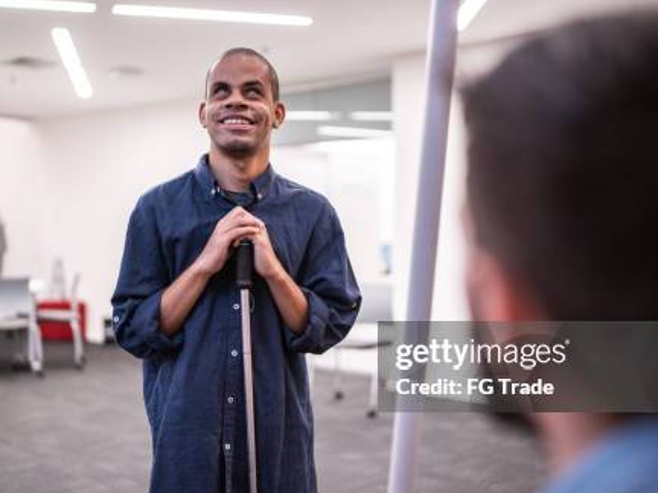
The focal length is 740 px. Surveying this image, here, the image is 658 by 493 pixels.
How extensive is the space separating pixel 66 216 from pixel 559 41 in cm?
1039

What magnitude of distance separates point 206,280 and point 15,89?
7939mm

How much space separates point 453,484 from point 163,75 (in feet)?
17.4

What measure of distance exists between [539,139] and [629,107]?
5cm

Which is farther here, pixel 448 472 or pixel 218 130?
pixel 448 472

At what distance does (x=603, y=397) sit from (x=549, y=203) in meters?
0.11

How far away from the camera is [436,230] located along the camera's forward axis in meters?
2.71

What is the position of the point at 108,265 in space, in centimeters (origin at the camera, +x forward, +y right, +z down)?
(967, -290, 25)

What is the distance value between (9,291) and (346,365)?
3.31 m

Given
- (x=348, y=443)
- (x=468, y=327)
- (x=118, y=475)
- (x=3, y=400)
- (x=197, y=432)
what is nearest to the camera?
(x=468, y=327)

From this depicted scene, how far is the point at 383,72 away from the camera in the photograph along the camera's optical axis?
7.27 meters

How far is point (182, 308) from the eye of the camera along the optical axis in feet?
4.22

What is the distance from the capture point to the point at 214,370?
4.34ft

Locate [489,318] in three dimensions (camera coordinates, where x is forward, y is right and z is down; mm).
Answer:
(448, 96, 43)

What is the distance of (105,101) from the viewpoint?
29.6ft

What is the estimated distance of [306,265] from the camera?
147cm

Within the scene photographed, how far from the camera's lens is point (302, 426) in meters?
1.41

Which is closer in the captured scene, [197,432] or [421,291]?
[197,432]

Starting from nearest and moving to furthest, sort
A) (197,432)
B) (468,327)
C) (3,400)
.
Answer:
(468,327)
(197,432)
(3,400)

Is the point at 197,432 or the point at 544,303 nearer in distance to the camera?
the point at 544,303

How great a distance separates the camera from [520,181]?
41 centimetres

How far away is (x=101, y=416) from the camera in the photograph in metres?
5.35

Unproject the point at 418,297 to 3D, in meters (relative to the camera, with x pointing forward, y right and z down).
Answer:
(2.70, 0.32, 0.18)
